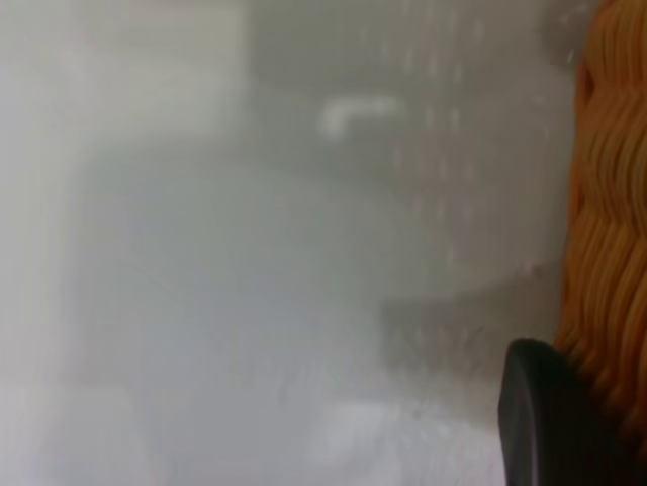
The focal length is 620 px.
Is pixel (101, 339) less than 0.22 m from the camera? yes
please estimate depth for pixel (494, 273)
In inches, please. approximately 6.4 in
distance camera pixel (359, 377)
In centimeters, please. approximately 16.9 cm
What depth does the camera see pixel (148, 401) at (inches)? approximately 6.4 in
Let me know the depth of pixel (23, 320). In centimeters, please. approximately 14.9 cm
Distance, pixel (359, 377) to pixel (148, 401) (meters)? approximately 0.056 m
